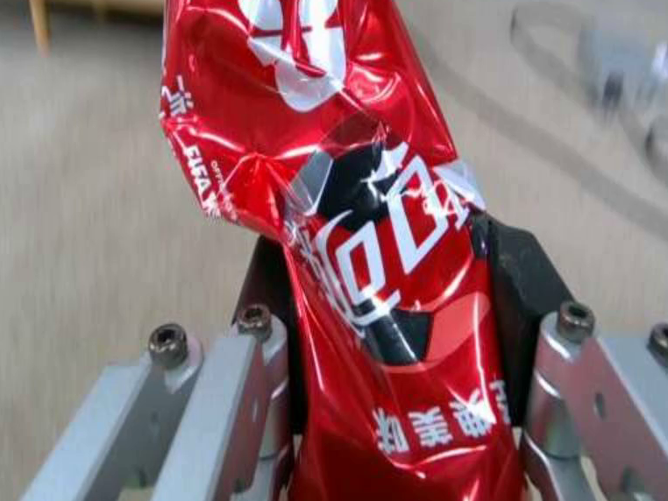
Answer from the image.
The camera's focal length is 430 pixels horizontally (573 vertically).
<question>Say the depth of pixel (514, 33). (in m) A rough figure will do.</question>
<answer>1.32 meters</answer>
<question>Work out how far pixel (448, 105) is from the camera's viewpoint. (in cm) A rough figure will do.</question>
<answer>101 centimeters</answer>
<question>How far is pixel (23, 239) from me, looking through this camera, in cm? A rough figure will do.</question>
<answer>71 centimeters</answer>
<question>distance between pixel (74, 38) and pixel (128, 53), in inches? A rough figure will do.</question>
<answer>9 inches</answer>
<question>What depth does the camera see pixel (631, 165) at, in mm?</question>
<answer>819 millimeters</answer>
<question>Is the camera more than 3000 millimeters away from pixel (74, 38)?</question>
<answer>no</answer>
